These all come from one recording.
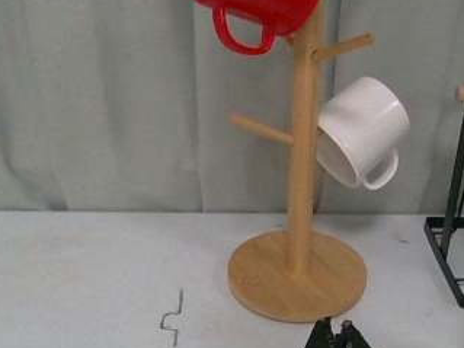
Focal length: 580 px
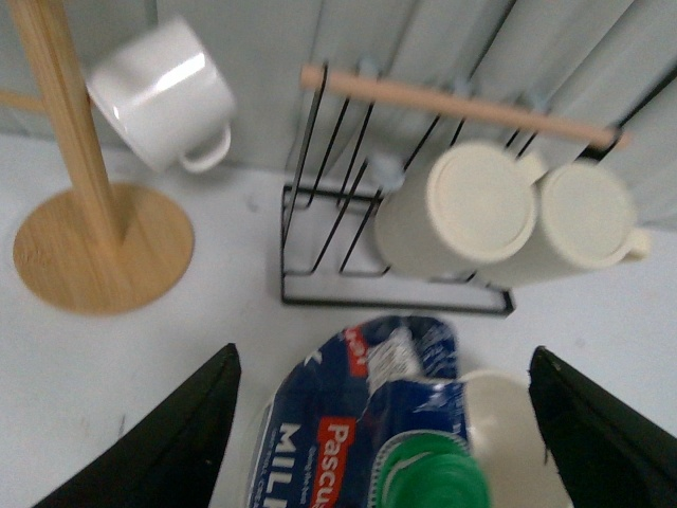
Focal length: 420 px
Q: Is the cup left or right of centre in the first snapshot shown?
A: Right
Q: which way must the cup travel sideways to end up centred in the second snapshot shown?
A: Right
